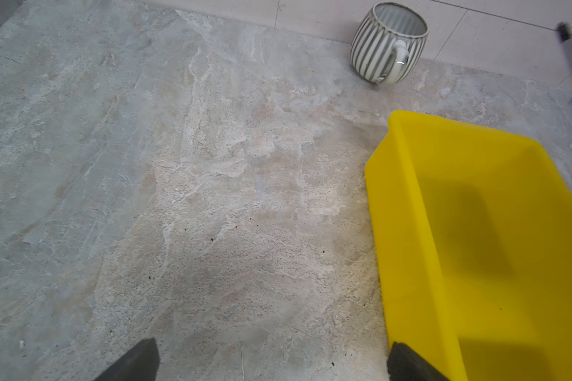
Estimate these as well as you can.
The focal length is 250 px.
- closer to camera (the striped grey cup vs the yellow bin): The yellow bin
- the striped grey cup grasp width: 9 cm
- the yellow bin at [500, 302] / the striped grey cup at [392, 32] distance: 31 cm
